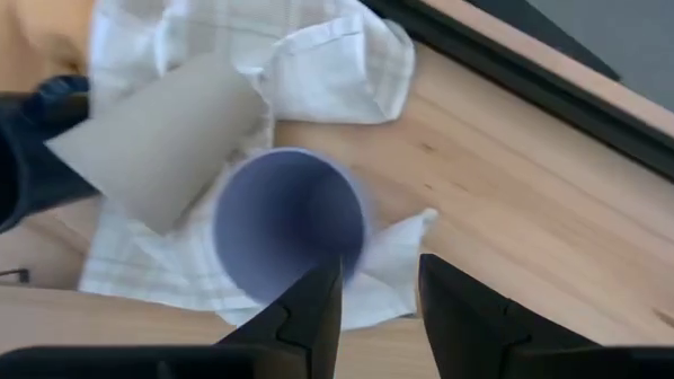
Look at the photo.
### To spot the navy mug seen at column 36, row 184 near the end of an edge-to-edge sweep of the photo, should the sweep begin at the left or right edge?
Right

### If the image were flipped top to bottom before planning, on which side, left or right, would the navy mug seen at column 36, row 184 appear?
Left

